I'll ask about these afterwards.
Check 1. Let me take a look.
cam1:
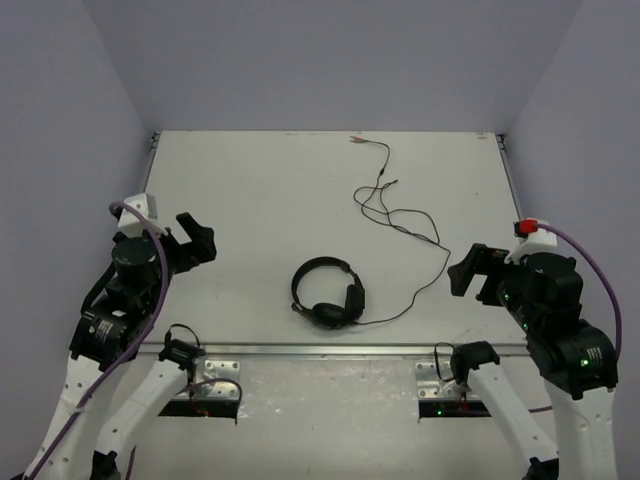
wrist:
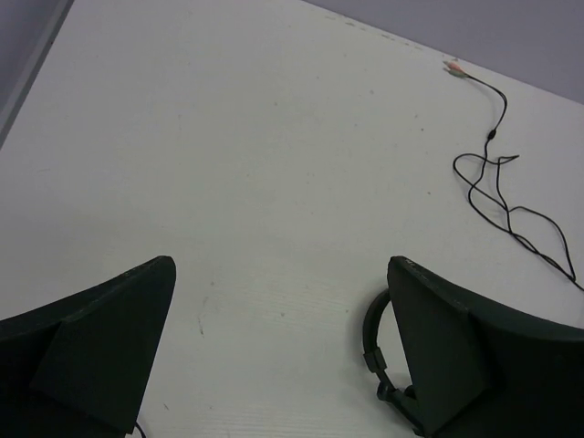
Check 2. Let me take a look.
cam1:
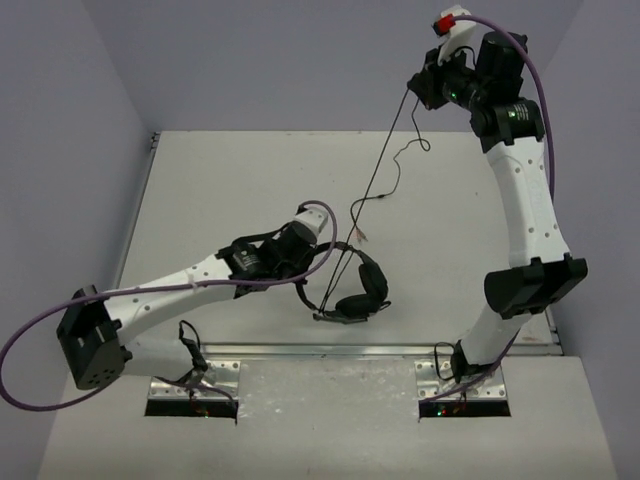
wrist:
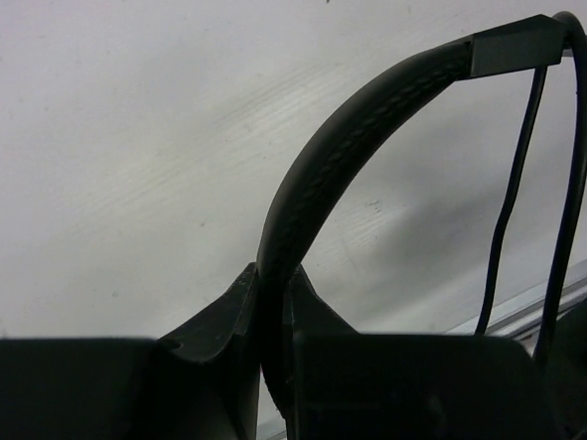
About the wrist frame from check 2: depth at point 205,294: 295 millimetres
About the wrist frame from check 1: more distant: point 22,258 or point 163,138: point 163,138
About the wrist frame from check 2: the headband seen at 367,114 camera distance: 94 millimetres
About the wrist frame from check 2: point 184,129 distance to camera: 283 millimetres
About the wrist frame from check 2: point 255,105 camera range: 283 millimetres
